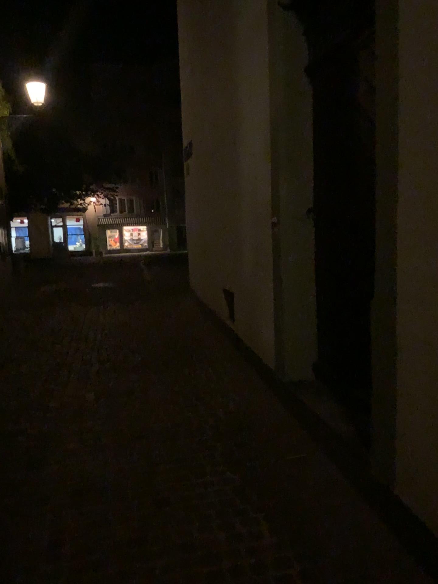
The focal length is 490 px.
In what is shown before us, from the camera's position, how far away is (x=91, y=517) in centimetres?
244

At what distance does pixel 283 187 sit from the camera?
366cm

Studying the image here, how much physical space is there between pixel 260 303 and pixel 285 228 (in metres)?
0.86

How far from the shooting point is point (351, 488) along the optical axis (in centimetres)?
255

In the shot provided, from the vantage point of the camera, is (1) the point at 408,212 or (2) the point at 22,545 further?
(2) the point at 22,545

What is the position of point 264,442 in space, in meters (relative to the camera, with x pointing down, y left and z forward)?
(1.01, -0.30, 3.12)

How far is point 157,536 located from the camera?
2277 mm

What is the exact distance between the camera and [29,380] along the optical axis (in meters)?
4.48

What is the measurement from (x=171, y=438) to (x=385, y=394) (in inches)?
62.6

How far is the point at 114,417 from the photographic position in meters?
3.61

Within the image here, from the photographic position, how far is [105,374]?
15.0 feet

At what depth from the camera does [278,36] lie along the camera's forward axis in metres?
3.66

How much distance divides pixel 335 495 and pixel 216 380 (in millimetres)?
1898

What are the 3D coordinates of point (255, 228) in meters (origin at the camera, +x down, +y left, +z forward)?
(-0.51, -0.33, 4.31)

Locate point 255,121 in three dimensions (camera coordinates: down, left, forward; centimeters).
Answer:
(-136, -31, 402)

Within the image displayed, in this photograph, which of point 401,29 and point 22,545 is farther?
point 22,545

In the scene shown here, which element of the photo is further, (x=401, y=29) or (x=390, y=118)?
(x=390, y=118)

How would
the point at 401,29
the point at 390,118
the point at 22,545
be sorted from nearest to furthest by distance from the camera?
the point at 401,29 → the point at 390,118 → the point at 22,545

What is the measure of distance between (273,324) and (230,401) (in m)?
0.70

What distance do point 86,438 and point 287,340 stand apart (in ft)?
5.32

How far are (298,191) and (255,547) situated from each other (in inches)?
92.9

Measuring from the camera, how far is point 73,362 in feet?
16.3

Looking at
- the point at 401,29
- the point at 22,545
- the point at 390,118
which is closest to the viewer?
the point at 401,29
